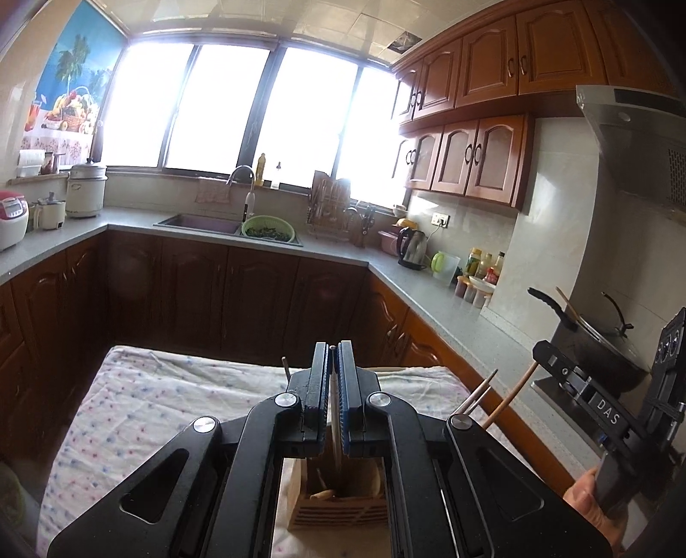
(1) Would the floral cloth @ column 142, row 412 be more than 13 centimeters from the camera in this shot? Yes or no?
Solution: Yes.
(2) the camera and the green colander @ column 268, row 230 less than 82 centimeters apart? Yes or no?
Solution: No.
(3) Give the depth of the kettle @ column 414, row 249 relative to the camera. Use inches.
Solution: 58.4 inches.
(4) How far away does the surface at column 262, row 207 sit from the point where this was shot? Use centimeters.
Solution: 165.6 centimeters.
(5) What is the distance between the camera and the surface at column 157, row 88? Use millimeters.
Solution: 1311 millimeters.
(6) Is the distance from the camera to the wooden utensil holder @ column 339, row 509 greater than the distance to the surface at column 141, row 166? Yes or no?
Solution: No.
